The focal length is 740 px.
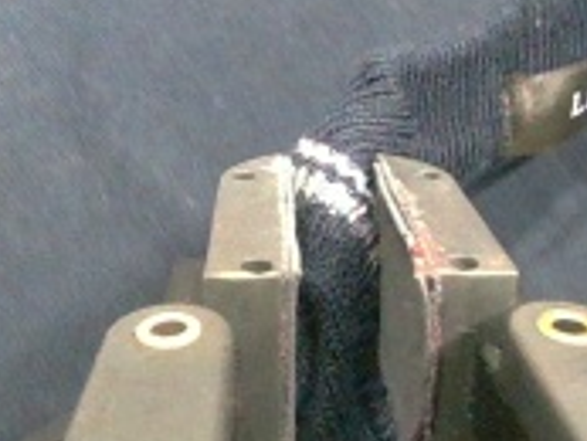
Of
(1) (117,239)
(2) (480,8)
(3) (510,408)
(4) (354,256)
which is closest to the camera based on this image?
(3) (510,408)

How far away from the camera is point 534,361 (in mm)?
72

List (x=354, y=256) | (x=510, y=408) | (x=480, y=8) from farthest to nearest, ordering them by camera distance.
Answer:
1. (x=480, y=8)
2. (x=354, y=256)
3. (x=510, y=408)

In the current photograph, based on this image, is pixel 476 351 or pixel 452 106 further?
pixel 452 106

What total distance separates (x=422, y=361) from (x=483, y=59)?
6.6 cm

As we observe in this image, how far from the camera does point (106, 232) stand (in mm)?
151

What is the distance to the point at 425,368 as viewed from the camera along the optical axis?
0.290 feet

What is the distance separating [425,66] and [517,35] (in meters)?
0.024

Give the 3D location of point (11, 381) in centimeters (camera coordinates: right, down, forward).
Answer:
(-5.0, 2.9, 12.9)

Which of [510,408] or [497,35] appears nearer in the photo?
[510,408]

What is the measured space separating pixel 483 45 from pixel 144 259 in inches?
3.00

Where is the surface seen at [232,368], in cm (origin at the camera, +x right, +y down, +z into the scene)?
(-0.6, 1.5, 7.2)

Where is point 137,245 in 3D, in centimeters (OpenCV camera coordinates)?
(-3.2, 0.5, 15.0)

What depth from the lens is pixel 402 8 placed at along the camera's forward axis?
0.211m

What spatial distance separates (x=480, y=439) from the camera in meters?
0.087

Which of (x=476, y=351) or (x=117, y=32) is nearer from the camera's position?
(x=476, y=351)

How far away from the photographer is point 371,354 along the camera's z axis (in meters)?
0.108

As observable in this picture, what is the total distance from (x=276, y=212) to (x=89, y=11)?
10.8 centimetres

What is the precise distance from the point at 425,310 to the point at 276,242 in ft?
0.066

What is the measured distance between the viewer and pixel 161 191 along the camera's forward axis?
159 millimetres

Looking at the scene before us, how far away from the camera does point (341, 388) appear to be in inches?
4.25

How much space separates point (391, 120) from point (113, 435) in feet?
0.243

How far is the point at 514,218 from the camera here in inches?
6.70
